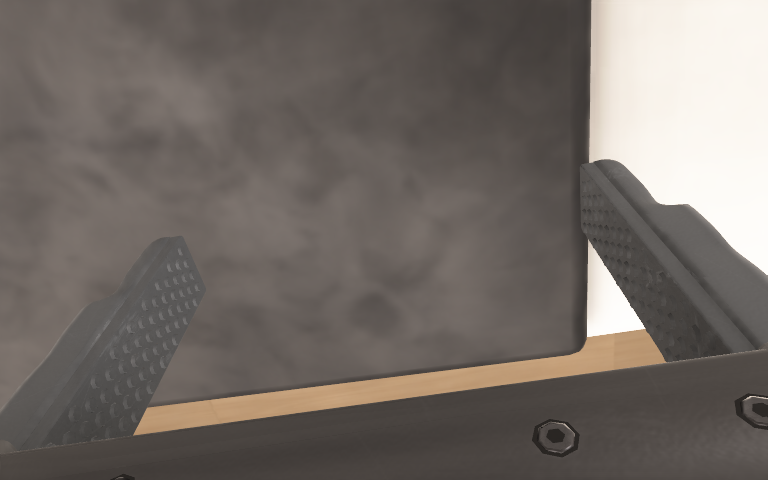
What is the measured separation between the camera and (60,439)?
96 millimetres

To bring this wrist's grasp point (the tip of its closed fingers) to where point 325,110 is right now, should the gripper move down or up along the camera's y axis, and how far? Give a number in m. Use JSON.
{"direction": "up", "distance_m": 0.043}

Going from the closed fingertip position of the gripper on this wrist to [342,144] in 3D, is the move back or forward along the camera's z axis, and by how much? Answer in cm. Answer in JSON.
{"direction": "forward", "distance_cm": 4.4}

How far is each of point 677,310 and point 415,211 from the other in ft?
0.406

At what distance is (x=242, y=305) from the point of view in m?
0.234

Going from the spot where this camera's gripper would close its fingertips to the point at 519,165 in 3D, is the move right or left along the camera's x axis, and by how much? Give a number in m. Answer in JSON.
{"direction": "right", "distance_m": 0.052}

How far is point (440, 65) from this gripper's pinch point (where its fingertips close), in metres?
0.067

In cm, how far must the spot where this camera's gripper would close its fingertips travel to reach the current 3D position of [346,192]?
5.7

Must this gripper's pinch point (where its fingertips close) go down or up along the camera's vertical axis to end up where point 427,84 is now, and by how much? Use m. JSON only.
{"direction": "up", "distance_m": 0.051}

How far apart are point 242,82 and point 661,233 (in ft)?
0.462

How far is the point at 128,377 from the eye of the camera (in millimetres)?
118

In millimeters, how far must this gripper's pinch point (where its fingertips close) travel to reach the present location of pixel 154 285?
61

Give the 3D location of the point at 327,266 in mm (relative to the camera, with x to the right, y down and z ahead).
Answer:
(-24, 11, 224)

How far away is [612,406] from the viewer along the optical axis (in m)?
0.059

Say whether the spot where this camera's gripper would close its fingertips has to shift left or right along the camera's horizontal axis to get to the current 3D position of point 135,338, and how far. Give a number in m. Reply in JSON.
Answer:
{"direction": "left", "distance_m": 0.056}

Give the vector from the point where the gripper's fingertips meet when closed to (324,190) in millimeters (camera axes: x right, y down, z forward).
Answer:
(-22, -16, 53)

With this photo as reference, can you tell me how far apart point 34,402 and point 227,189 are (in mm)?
118

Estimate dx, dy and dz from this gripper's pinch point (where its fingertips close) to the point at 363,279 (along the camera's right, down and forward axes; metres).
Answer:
(-0.008, 0.019, 0.074)

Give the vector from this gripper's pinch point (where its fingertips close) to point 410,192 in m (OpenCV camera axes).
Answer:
(0.011, -0.016, 0.053)

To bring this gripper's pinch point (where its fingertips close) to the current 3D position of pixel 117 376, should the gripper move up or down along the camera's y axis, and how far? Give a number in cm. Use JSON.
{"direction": "down", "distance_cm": 3.2}
